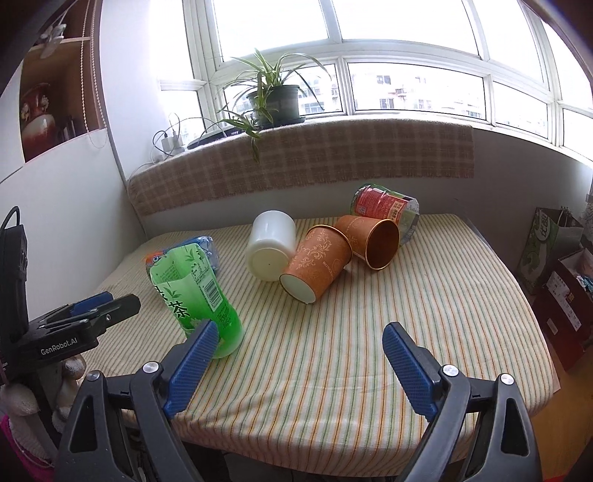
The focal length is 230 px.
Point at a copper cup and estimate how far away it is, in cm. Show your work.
Position in the image: (324, 251)
Endpoints: (291, 294), (340, 232)
Apparent size = √((340 - 291)² + (294 - 232)²) = 79 px
Real size ≈ 10.2 cm
Distance = focal length × real size / apparent size = 230 × 10.2 / 79 = 29.7 cm
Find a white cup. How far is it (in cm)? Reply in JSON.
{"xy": [270, 250], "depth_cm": 29.6}
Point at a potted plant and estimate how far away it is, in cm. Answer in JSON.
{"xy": [272, 98], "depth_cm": 48.5}
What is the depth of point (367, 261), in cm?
29.5
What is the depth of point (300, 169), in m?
0.468
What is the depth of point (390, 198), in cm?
32.8
